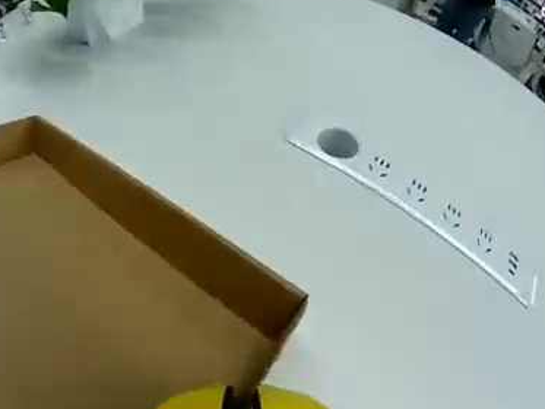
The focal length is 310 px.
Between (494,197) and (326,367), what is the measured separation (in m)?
0.263

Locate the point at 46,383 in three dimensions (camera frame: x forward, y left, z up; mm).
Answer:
(104, 115, -87)

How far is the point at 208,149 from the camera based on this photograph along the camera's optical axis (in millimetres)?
275

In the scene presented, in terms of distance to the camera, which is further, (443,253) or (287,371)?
(443,253)

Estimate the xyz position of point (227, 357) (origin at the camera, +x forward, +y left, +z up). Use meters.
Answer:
(0.150, 0.024, -0.082)

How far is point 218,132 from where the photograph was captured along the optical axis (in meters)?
0.289

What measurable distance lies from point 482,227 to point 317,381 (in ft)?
0.719

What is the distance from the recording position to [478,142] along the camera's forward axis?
0.331 metres

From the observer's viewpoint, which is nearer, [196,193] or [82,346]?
[82,346]

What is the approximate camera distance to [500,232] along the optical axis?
0.826 feet

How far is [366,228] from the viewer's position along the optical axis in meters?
0.238

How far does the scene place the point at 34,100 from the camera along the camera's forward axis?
33.3cm

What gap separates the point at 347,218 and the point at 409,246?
0.058 m

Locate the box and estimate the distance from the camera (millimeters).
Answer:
(51, 330), 130 millimeters

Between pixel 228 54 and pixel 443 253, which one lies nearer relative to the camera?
pixel 443 253

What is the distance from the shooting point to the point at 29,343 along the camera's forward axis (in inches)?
4.61

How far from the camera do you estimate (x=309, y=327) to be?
0.624 ft

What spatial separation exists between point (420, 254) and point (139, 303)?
0.211m
